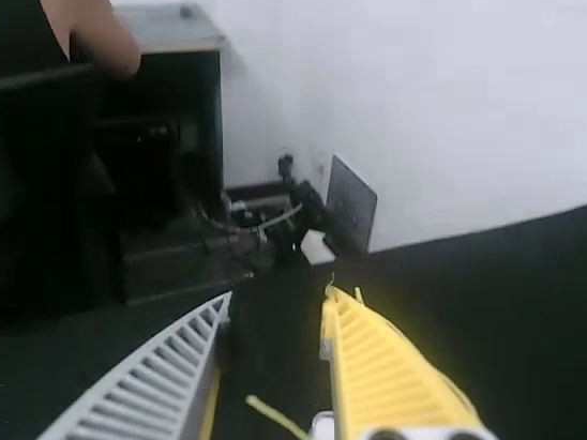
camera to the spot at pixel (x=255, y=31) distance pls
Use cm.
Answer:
173.2 cm
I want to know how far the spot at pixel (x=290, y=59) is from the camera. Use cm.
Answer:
175.0 cm
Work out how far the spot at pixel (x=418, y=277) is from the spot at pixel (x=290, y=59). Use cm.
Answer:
135.7 cm
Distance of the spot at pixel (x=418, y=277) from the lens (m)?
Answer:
0.569 m
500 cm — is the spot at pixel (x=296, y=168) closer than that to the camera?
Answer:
yes
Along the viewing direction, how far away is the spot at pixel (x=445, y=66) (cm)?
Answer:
97.9 cm
